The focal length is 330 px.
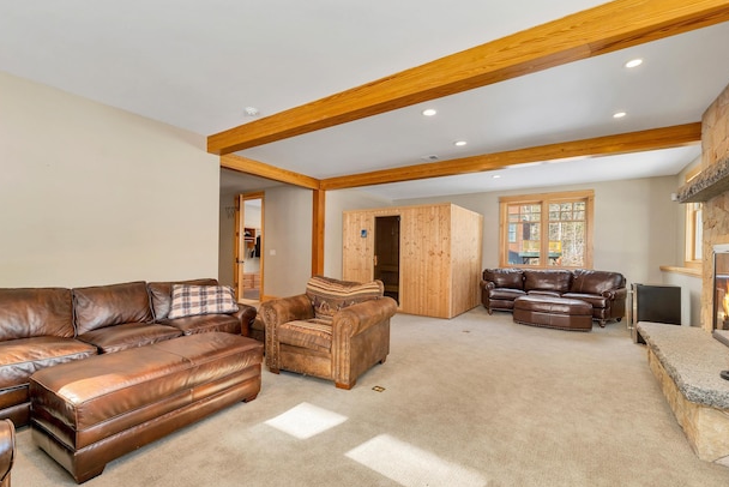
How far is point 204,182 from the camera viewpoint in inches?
171

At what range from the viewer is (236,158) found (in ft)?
16.3

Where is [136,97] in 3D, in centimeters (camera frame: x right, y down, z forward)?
(-225, -144, 328)

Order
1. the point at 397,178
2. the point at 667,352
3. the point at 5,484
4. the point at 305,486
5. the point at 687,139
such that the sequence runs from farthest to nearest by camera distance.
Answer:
the point at 397,178
the point at 687,139
the point at 667,352
the point at 305,486
the point at 5,484

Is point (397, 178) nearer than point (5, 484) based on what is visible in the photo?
No

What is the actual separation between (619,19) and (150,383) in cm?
344

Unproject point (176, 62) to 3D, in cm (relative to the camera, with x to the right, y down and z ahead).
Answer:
(-149, -144, 264)

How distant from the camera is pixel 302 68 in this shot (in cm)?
267

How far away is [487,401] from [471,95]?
2673 millimetres

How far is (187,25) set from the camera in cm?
220

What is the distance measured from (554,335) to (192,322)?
4742mm

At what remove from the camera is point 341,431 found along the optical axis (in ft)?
7.08

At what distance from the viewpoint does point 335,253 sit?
7058 mm

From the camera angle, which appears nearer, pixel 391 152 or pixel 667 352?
pixel 667 352

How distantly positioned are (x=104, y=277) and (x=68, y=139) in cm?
139

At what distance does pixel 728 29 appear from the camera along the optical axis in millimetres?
2062

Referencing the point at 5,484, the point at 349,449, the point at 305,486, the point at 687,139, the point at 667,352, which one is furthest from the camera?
the point at 687,139

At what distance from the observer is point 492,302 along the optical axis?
615cm

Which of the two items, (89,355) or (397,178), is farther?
(397,178)

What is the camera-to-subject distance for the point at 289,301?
3.36 meters

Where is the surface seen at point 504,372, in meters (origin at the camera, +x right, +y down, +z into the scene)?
(1.40, 1.29, 3.22)

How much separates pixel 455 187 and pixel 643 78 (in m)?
4.60

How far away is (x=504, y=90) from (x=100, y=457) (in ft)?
12.5
